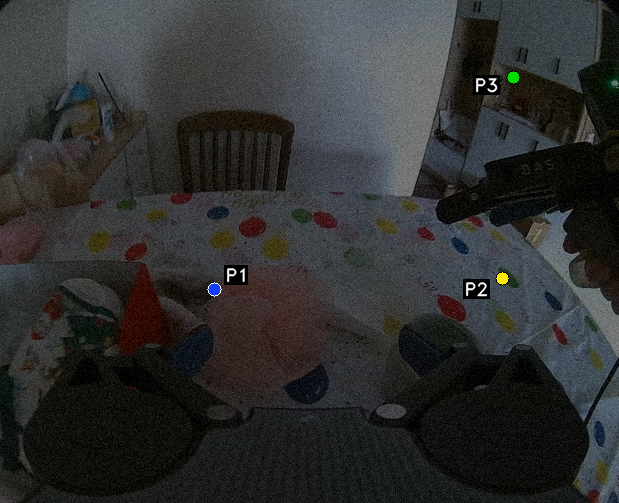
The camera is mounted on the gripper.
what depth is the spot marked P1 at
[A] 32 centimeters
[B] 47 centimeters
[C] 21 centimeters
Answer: A
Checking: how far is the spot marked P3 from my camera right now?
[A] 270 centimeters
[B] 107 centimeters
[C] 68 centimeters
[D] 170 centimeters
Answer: D
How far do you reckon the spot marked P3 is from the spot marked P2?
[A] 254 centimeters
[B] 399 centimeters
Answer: A
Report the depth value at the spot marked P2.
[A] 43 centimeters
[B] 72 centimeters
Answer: A
